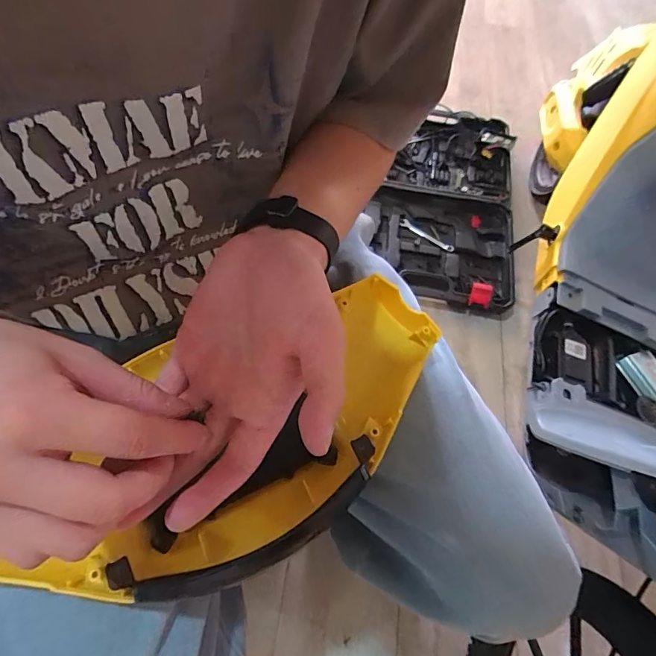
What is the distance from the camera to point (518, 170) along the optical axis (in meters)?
1.16

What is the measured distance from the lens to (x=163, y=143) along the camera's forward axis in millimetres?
267

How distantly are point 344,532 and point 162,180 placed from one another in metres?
0.33

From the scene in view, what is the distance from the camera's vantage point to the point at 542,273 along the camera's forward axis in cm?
73.3

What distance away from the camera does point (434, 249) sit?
1.02 meters

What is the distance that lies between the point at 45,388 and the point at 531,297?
99.4 centimetres

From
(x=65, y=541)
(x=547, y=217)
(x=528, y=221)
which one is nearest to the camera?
(x=65, y=541)

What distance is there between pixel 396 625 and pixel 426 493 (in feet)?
1.67

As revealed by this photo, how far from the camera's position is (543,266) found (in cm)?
73.5

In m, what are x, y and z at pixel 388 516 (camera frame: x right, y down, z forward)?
(0.049, 0.152, 0.342)

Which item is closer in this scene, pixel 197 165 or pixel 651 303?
pixel 197 165

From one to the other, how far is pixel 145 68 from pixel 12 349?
0.16 meters

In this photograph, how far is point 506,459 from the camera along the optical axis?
13.35 inches

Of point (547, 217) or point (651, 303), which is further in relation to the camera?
point (547, 217)

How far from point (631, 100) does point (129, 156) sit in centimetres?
75.5

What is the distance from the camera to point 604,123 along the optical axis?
0.72 m

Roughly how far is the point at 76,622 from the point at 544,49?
179.2cm

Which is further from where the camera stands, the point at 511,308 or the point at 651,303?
the point at 511,308

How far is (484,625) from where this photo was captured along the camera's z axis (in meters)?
0.31

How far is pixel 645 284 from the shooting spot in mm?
705

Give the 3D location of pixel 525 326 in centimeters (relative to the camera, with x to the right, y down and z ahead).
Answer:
(44.3, -0.4, 94.6)

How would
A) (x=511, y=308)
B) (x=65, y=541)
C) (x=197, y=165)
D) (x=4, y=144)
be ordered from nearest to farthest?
(x=65, y=541)
(x=4, y=144)
(x=197, y=165)
(x=511, y=308)

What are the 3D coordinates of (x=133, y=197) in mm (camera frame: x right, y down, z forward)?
(-132, -89, 286)
